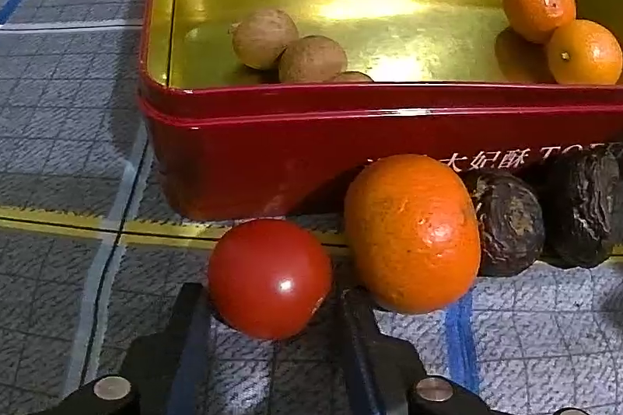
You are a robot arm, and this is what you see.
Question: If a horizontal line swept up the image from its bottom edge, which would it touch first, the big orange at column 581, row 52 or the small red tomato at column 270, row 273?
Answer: the small red tomato

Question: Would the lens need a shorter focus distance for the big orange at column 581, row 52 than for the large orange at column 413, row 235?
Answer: no

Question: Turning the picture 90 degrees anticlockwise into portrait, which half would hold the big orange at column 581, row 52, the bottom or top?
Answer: top

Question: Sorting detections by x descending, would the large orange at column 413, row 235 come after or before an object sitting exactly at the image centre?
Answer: before

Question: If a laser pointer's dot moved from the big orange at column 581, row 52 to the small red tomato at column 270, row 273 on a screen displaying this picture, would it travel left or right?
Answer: left

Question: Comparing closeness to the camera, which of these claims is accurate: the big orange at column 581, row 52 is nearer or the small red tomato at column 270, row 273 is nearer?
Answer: the small red tomato is nearer

